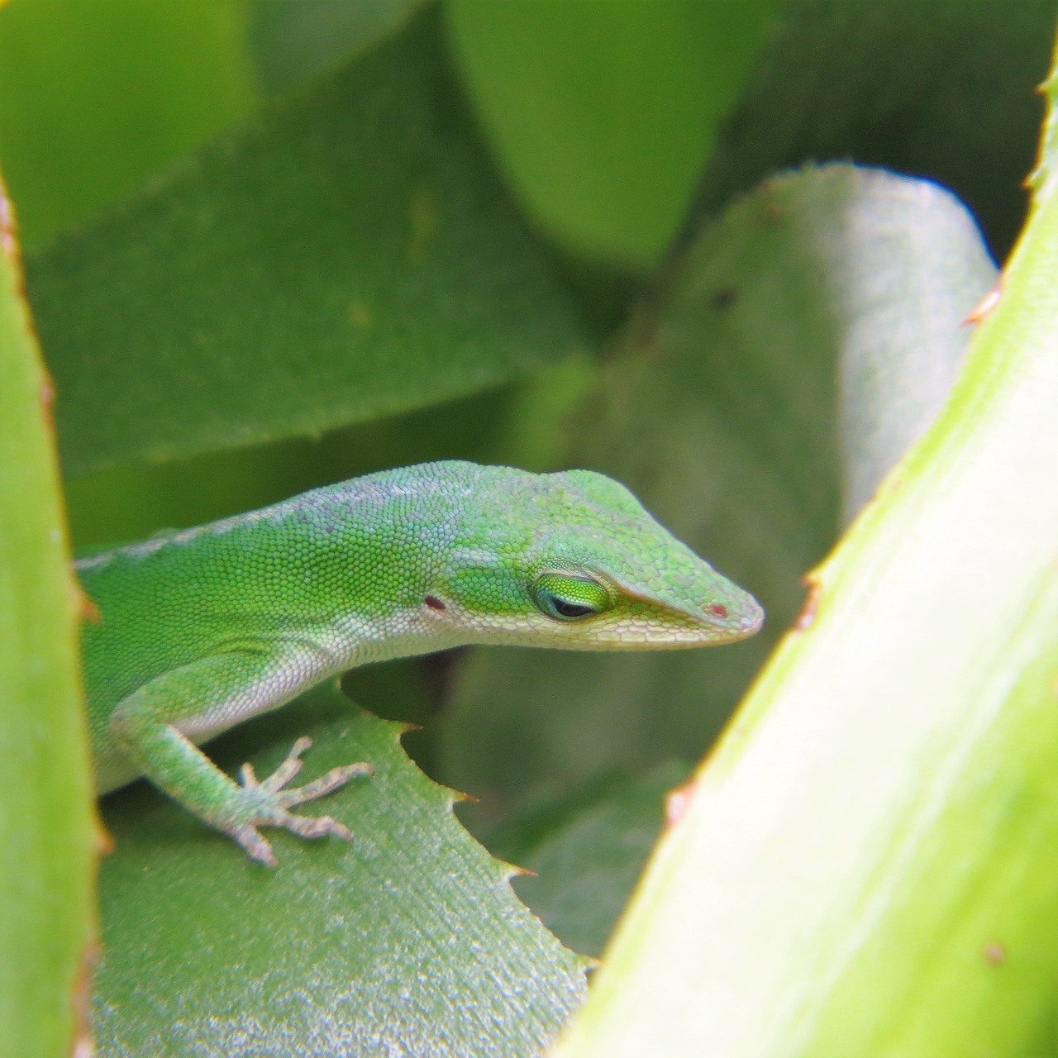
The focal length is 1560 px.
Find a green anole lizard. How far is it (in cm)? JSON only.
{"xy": [369, 609], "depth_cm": 8.8}
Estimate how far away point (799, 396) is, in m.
0.083
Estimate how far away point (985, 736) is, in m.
0.054
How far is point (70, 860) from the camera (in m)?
0.052
